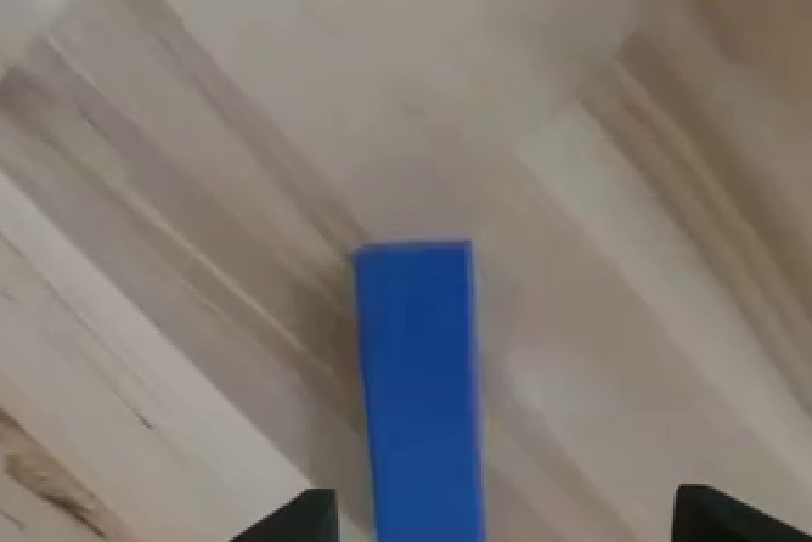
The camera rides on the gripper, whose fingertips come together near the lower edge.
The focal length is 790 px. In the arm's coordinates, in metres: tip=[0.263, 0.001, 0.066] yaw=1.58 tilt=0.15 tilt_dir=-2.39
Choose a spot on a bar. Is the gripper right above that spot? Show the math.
Bar: pixel (424, 407)
Where the gripper would land: (521, 382)
Offset right in the picture ~ -0.021 m
Offset up in the picture ~ -0.004 m
Picture right, in the arm's axes = (cos(yaw), sin(yaw)) = (cos(1.58), sin(1.58)) = (-0.009, 1.000)
Picture up, in the arm's axes = (-sin(yaw), cos(yaw)) = (-1.000, -0.009)
Move = offset right * picture right + offset up * picture up = -0.021 * (-0.009, 1.000) + (-0.004) * (-1.000, -0.009) = (0.004, -0.021) m
Goal = tip + move = (0.263, 0.001) + (0.004, -0.021) = (0.267, -0.020) m
Distance to move = sqrt(0.004**2 + (-0.021)**2) = 0.021 m
Lined up (within 0.02 m)? 0.021 >= 0.02, so no
